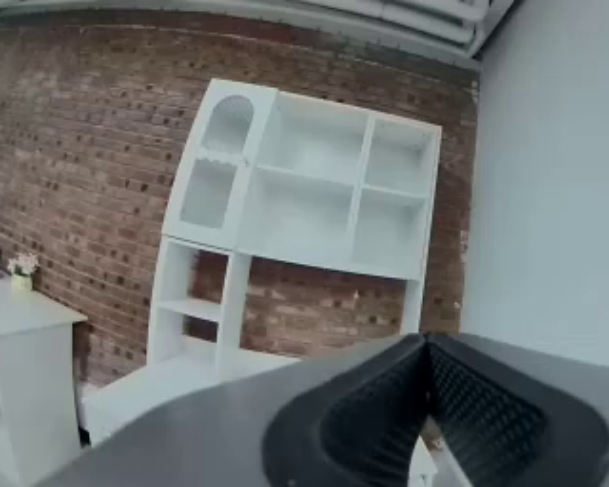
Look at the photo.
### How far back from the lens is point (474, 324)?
1.127 m

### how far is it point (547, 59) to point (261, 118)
1.165 m

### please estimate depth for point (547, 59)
0.663 m

